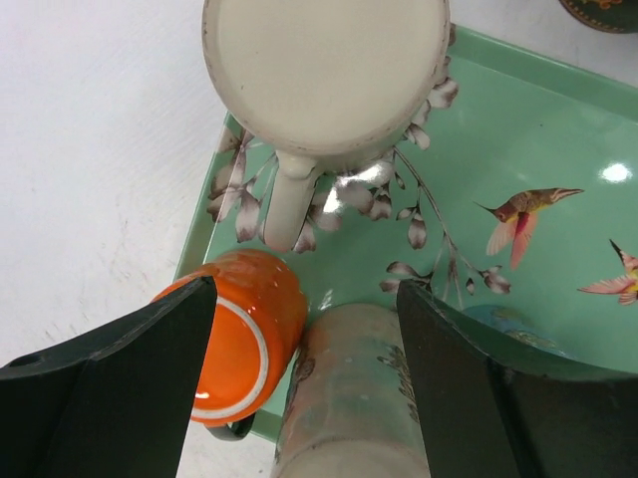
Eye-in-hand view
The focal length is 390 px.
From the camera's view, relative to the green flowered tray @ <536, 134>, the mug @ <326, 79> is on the left.
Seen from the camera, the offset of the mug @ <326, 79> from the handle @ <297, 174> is 0.5 inches to the right, 1.5 inches up and 0.5 inches back.
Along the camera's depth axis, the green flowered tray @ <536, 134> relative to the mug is farther.
